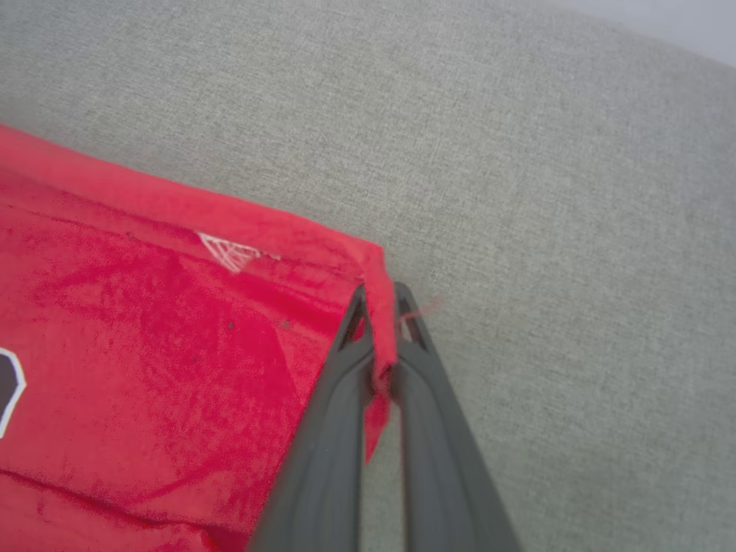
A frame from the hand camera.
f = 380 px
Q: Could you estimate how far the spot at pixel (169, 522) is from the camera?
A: 0.140 meters.
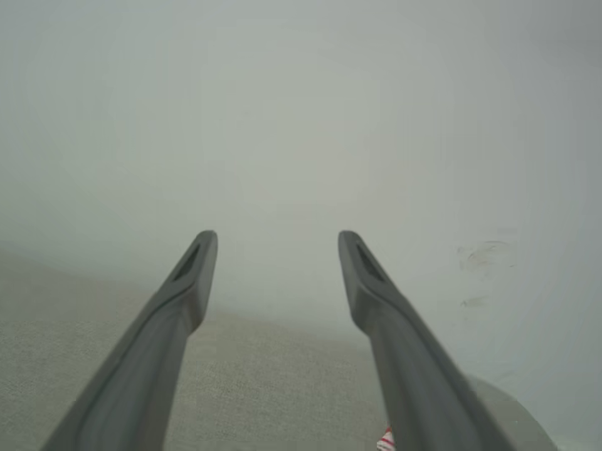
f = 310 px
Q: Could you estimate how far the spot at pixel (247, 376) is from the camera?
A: 0.330 meters.
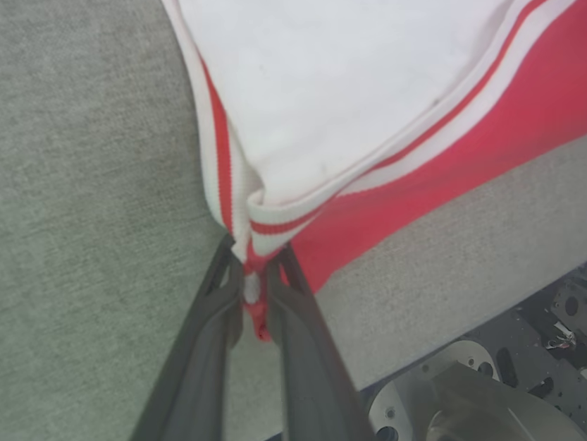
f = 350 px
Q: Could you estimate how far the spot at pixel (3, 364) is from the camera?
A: 0.096 meters.
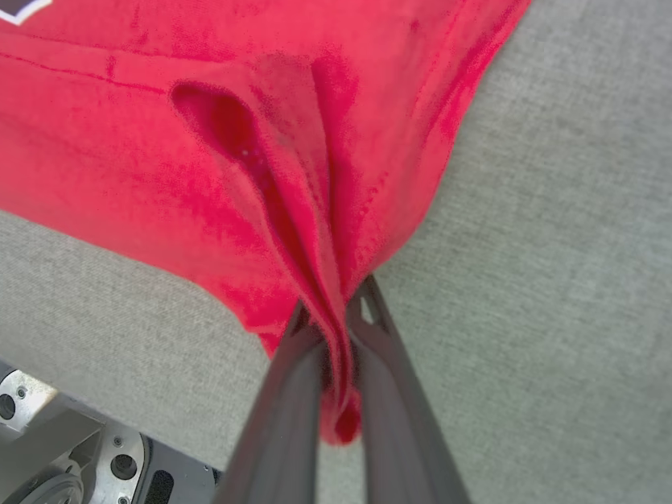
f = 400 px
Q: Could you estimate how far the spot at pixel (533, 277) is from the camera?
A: 0.118 meters.
